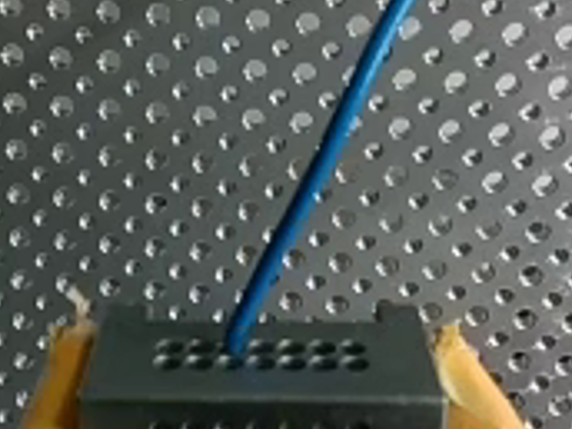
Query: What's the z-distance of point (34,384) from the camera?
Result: Roughly 455 millimetres.
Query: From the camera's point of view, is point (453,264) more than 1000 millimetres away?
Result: No.
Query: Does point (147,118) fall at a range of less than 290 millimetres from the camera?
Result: No.
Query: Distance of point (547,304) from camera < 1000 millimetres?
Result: Yes.
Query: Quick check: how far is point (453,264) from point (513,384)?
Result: Roughly 63 millimetres.
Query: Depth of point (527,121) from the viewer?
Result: Roughly 404 millimetres.
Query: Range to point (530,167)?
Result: Roughly 410 millimetres.
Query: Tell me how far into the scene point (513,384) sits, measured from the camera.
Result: Roughly 444 millimetres.
